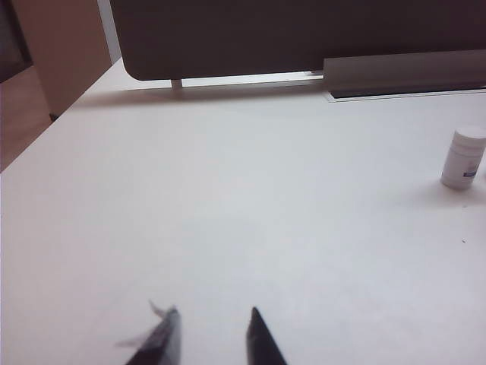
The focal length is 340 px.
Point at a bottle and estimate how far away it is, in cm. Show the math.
Location: (468, 144)
Edges: (454, 188), (474, 126)
Apparent size = √((474 − 454)² + (188 − 126)²) = 65 px
True size ≈ 6.9 cm
Distance = focal length × true size / apparent size = 340 × 6.9 / 65 = 36.1 cm
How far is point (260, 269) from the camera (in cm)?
29.8
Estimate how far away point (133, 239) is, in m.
0.340
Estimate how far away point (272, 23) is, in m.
0.679
